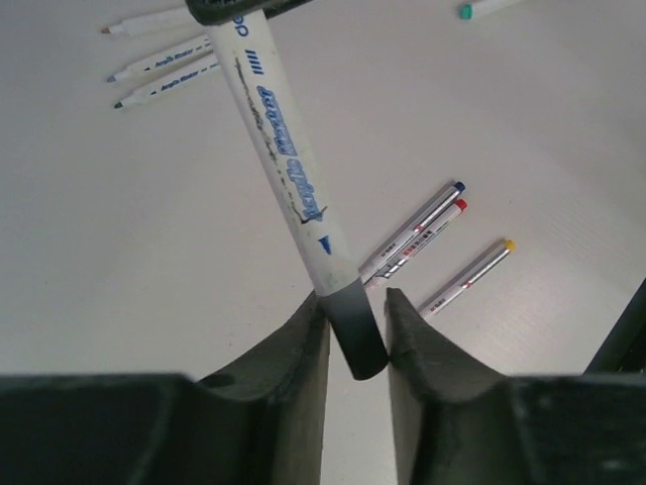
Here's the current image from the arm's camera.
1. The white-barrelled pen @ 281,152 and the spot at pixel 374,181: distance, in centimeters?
about 26.8 cm
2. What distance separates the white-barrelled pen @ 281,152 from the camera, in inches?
about 4.0 in
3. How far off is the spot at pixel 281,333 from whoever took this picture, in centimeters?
about 10.2 cm
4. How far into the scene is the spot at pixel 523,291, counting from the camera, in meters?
about 0.358 m
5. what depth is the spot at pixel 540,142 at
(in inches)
about 14.3 in
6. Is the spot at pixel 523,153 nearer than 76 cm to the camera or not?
yes
